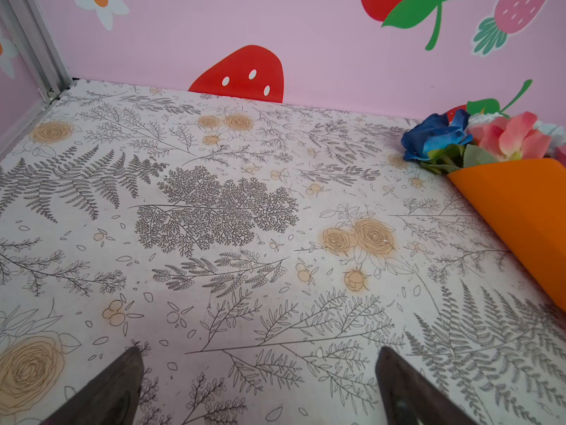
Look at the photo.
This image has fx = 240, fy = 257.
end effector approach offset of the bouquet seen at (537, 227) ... 125 millimeters
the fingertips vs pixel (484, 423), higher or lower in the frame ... higher
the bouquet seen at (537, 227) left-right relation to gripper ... right
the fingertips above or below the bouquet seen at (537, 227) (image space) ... below
